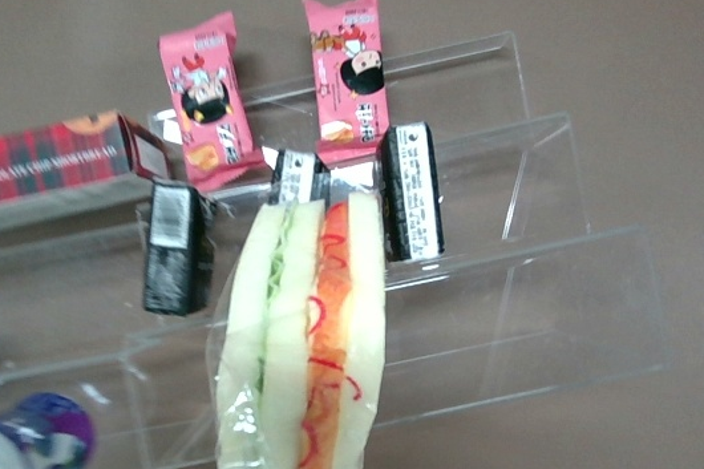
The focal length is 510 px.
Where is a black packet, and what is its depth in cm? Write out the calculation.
Position in the image: (405, 152)
Endpoints: (403, 125), (416, 259)
Apparent size = √((416 - 403)² + (259 - 125)²) = 135 px
Physical size ≈ 7.2 cm
Depth = focal length × physical size / apparent size = 510 × 7.2 / 135 = 27.2 cm
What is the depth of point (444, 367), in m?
0.423
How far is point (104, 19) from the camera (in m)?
0.420
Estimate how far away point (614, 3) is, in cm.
40.8
